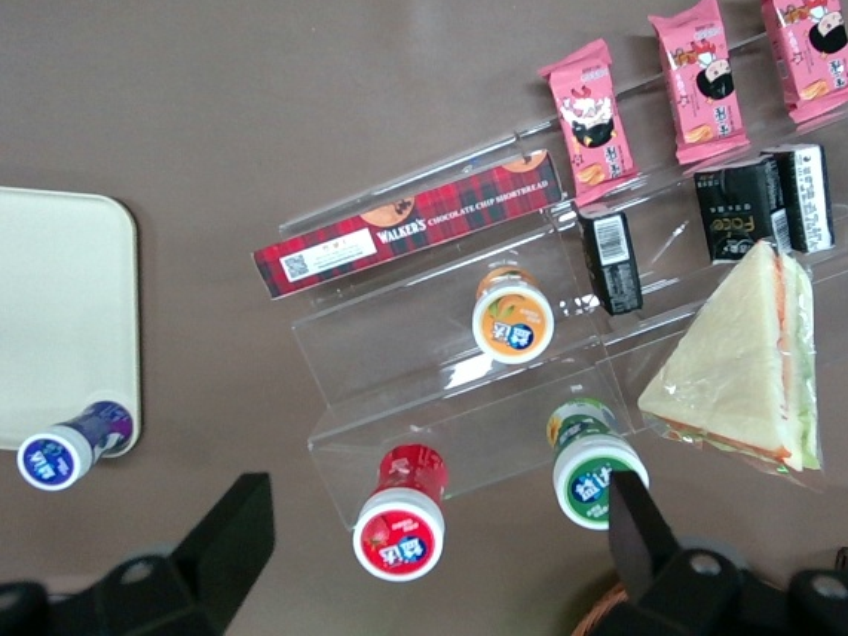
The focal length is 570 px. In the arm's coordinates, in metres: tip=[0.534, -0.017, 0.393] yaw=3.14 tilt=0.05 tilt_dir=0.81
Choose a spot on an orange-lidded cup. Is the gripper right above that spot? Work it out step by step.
Orange-lidded cup: at (513, 323)
Where the gripper would land: (480, 303)
Gap right in the image ≈ 0.022 m
Gap up in the image ≈ -0.013 m
Image right, in the arm's axes = (cos(yaw), sin(yaw)) = (cos(3.14), sin(3.14)) = (-1.000, 0.002)
Image up, in the arm's axes = (-sin(yaw), cos(yaw)) = (-0.002, -1.000)
Move = gap right · image right + gap up · image up = 0.022 · (-1.000, 0.002) + (-0.013) · (-0.002, -1.000) = (-0.022, 0.013) m
New position = tip + move = (0.534, -0.017) + (-0.022, 0.013) = (0.512, -0.004) m
Length of the move = √((-0.022)² + 0.013²) = 0.026 m
Lined up (within 0.02 m)? 0.026 ≥ 0.02, so no
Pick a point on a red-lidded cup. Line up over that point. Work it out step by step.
Red-lidded cup: at (400, 532)
Where the gripper would land: (480, 303)
Gap right in the image ≈ -0.049 m
Gap up in the image ≈ -0.128 m
Image right, in the arm's axes = (cos(yaw), sin(yaw)) = (cos(3.14), sin(3.14)) = (-1.000, 0.002)
Image up, in the arm's axes = (-sin(yaw), cos(yaw)) = (-0.002, -1.000)
Move = gap right · image right + gap up · image up = -0.049 · (-1.000, 0.002) + (-0.128) · (-0.002, -1.000) = (0.049, 0.128) m
New position = tip + move = (0.534, -0.017) + (0.049, 0.128) = (0.583, 0.111) m
Length of the move = √(0.049² + 0.128²) = 0.137 m
Already lined up (within 0.02 m)? 0.137 ≥ 0.02, so no
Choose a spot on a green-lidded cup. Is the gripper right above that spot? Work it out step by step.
Green-lidded cup: at (590, 476)
Where the gripper would land: (480, 303)
Gap right in the image ≈ 0.065 m
Gap up in the image ≈ -0.092 m
Image right, in the arm's axes = (cos(yaw), sin(yaw)) = (cos(3.14), sin(3.14)) = (-1.000, 0.002)
Image up, in the arm's axes = (-sin(yaw), cos(yaw)) = (-0.002, -1.000)
Move = gap right · image right + gap up · image up = 0.065 · (-1.000, 0.002) + (-0.092) · (-0.002, -1.000) = (-0.065, 0.092) m
New position = tip + move = (0.534, -0.017) + (-0.065, 0.092) = (0.469, 0.075) m
Length of the move = √((-0.065)² + 0.092²) = 0.113 m
Lined up (within 0.02 m)? 0.113 ≥ 0.02, so no
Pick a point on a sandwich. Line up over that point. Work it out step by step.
Sandwich: at (741, 369)
Where the gripper would land: (480, 303)
Gap right in the image ≈ 0.156 m
Gap up in the image ≈ -0.033 m
Image right, in the arm's axes = (cos(yaw), sin(yaw)) = (cos(3.14), sin(3.14)) = (-1.000, 0.002)
Image up, in the arm's axes = (-sin(yaw), cos(yaw)) = (-0.002, -1.000)
Move = gap right · image right + gap up · image up = 0.156 · (-1.000, 0.002) + (-0.033) · (-0.002, -1.000) = (-0.156, 0.033) m
New position = tip + move = (0.534, -0.017) + (-0.156, 0.033) = (0.378, 0.016) m
Length of the move = √((-0.156)² + 0.033²) = 0.159 m
Already lined up (within 0.02 m)? 0.159 ≥ 0.02, so no
